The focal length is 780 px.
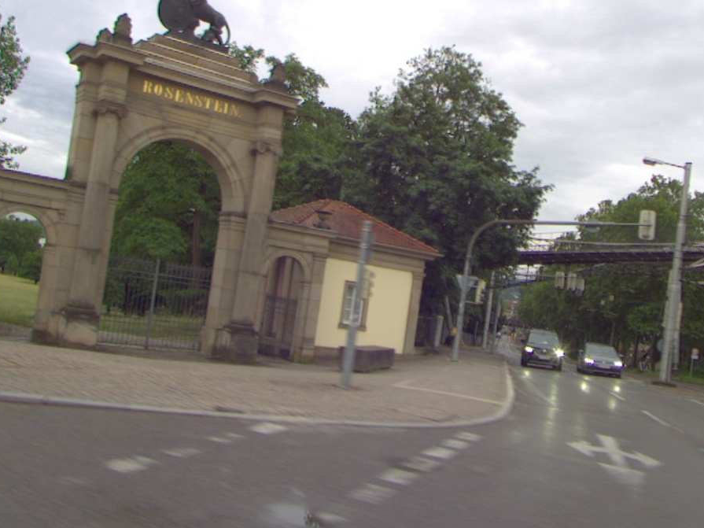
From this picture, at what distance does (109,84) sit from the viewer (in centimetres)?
2231

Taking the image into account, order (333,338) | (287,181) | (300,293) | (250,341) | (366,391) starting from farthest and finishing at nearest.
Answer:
(287,181) → (333,338) → (300,293) → (250,341) → (366,391)

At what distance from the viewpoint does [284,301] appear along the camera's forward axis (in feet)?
91.7

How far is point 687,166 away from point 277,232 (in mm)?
17787

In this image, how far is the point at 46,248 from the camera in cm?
2268

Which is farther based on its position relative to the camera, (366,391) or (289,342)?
(289,342)

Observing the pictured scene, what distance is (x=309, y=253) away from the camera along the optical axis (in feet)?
88.5

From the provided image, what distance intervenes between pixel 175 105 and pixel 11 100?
21074 mm

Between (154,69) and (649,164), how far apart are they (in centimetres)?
2084

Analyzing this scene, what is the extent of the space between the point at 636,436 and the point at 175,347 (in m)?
21.3

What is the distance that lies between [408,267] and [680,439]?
19.8 metres

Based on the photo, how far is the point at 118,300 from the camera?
68439mm

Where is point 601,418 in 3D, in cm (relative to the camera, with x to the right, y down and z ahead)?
(420, 251, 1297)

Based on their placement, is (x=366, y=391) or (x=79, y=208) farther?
(x=79, y=208)

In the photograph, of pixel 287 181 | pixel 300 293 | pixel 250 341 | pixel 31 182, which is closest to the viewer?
pixel 31 182

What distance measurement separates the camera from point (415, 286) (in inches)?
1238

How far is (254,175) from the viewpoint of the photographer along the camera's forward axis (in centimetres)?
2504

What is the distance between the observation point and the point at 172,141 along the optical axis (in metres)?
24.1

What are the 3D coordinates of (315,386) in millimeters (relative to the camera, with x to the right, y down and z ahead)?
(-520, 1668, 10962)

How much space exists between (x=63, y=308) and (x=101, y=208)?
118 inches

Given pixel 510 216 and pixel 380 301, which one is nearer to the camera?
pixel 380 301

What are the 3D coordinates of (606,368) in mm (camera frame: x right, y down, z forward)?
(11486, 4567, 34798)

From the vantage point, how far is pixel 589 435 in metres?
9.99
